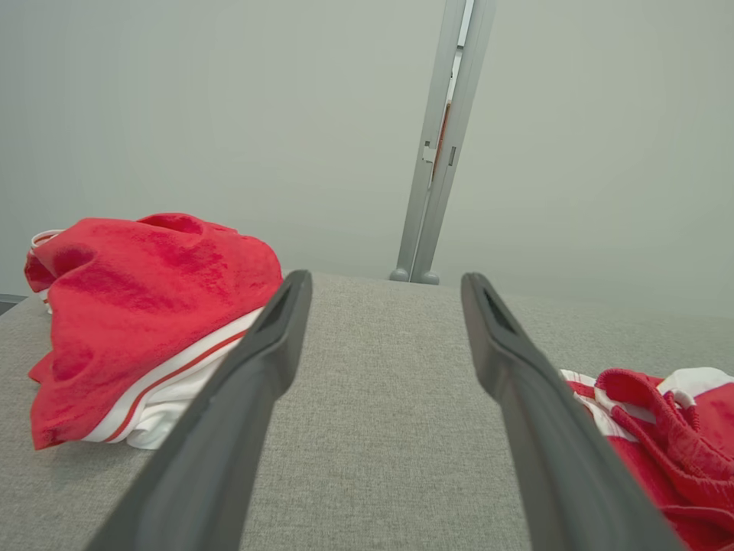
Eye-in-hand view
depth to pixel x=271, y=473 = 22cm
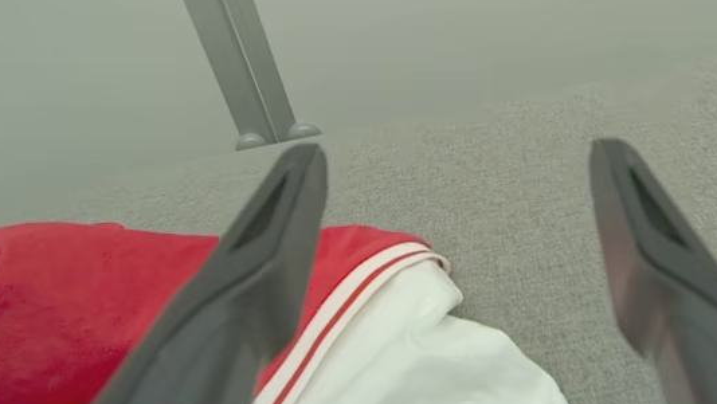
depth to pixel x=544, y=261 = 30cm
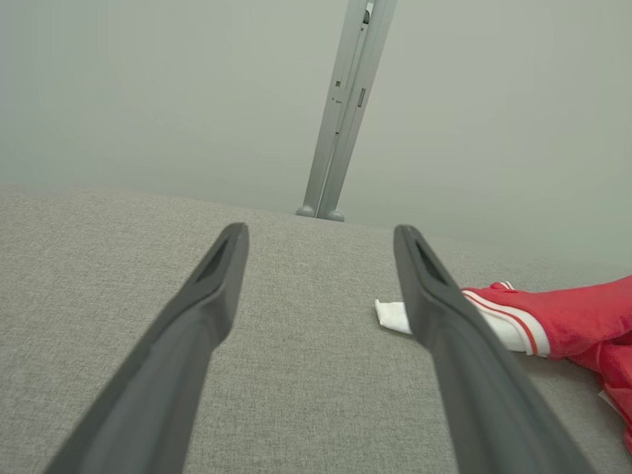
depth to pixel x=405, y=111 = 70cm
